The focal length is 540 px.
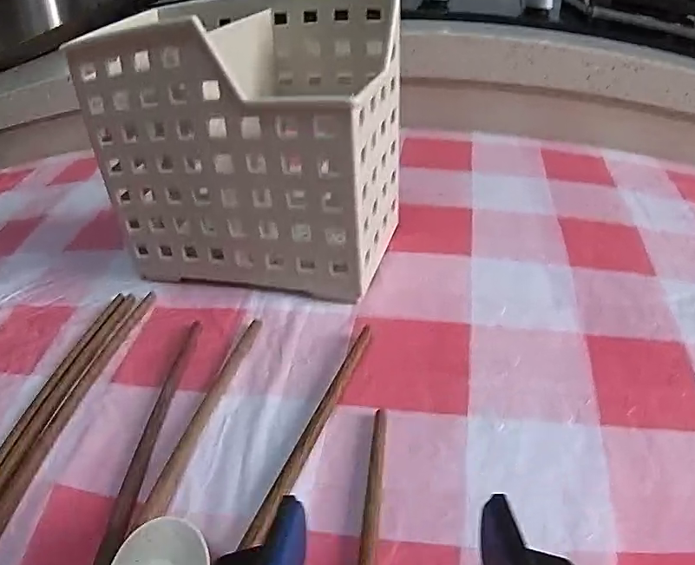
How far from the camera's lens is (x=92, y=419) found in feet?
0.735

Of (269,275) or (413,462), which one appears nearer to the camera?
(413,462)

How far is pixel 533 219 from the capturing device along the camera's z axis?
33.3 cm

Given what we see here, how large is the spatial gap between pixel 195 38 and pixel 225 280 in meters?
0.133

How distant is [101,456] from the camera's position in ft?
0.678

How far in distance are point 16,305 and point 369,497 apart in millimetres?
271

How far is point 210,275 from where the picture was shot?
0.949 ft

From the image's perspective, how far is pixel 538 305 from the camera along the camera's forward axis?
26.3 centimetres

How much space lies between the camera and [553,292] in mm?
272

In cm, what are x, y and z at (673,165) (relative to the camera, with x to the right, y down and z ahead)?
(28.5, -11.8, 40.9)

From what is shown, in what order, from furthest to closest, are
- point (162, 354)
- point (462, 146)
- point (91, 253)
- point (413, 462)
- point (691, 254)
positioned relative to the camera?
1. point (462, 146)
2. point (91, 253)
3. point (691, 254)
4. point (162, 354)
5. point (413, 462)

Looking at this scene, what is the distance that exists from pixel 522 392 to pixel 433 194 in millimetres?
181

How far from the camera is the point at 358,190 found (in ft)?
0.762

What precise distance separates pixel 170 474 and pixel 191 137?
0.486 feet

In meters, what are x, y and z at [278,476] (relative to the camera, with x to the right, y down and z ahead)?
(-0.026, 0.070, 0.187)

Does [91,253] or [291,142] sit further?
[91,253]

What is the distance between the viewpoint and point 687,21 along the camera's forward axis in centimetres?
51.1

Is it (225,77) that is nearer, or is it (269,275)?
(225,77)

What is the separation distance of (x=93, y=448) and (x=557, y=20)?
1.716 ft

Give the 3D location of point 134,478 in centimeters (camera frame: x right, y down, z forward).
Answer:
(-8.7, 7.5, 19.2)

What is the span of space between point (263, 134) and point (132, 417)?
0.137m

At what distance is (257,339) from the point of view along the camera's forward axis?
0.257 metres

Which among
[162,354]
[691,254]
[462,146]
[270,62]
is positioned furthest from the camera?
[462,146]
